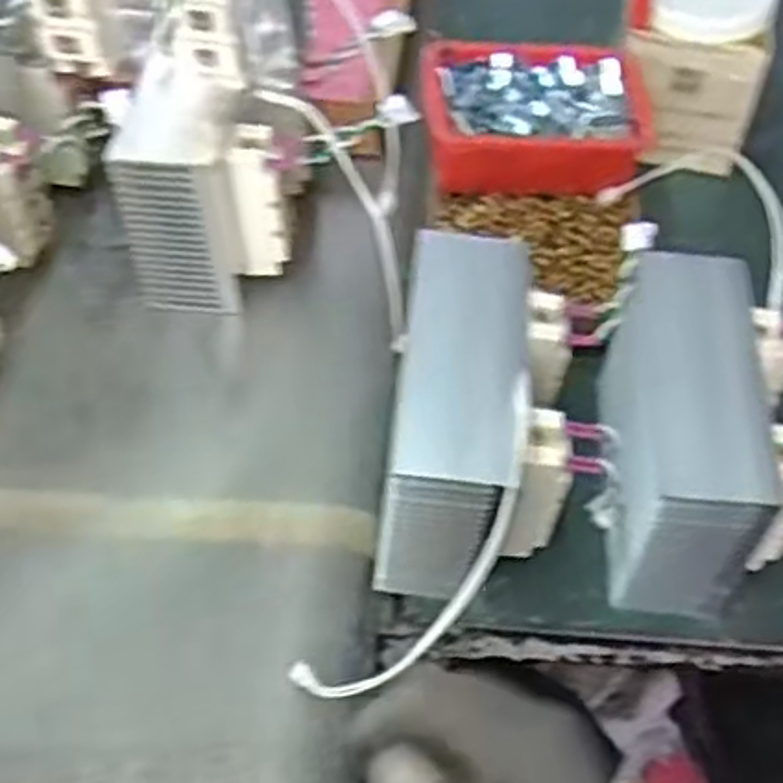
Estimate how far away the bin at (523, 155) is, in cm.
73.0
